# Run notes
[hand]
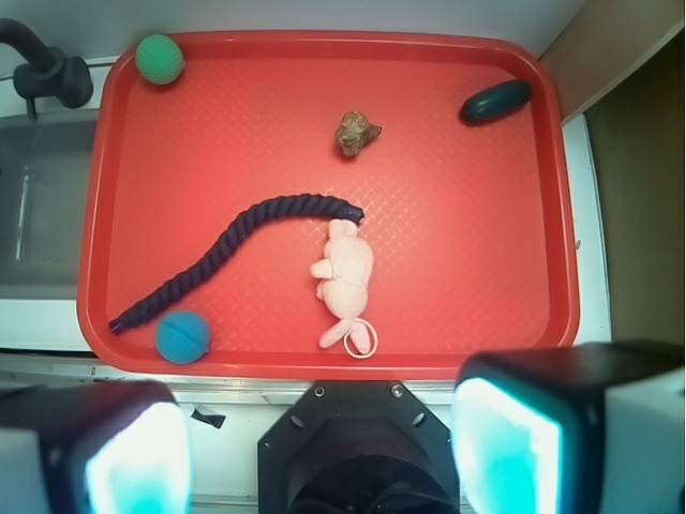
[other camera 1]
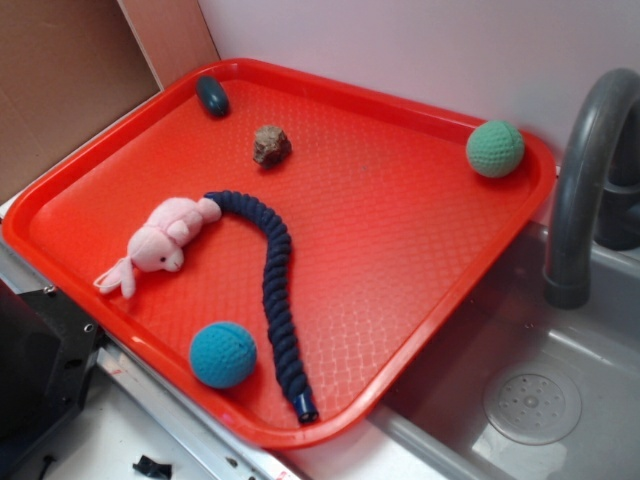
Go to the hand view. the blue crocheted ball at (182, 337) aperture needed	38mm
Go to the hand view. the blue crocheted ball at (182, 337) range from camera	254mm
